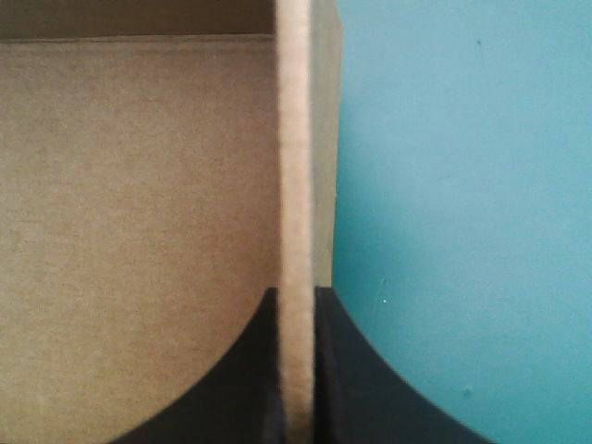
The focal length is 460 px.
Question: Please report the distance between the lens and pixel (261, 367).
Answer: About 81mm.

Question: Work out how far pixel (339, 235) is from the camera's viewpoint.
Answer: About 236mm.

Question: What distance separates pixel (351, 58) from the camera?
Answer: About 234mm.

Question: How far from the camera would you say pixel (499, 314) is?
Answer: About 229mm.

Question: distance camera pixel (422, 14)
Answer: About 230mm.

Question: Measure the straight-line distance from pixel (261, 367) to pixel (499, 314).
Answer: About 185mm.

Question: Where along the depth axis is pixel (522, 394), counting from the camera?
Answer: About 229mm.

